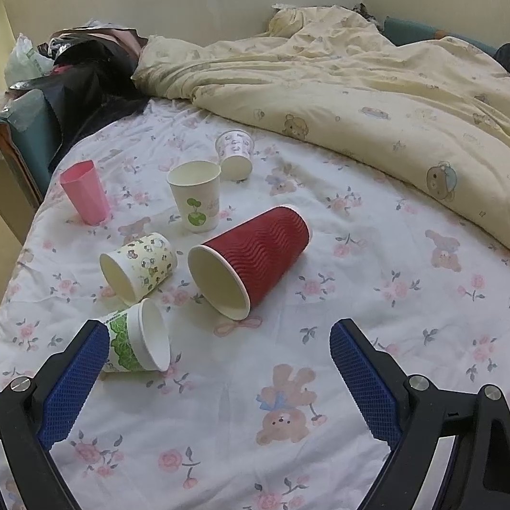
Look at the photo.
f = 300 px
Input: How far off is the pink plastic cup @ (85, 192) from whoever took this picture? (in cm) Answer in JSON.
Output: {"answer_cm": 42.0}
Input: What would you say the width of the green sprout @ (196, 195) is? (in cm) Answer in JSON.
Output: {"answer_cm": 6.0}
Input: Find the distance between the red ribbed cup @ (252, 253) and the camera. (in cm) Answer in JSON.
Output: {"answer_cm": 27.0}
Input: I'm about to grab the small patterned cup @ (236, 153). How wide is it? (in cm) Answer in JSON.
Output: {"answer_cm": 5.9}
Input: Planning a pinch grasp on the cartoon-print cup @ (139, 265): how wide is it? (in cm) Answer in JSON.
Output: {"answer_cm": 5.8}
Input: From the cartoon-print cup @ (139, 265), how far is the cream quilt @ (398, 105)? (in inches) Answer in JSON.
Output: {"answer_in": 21.3}
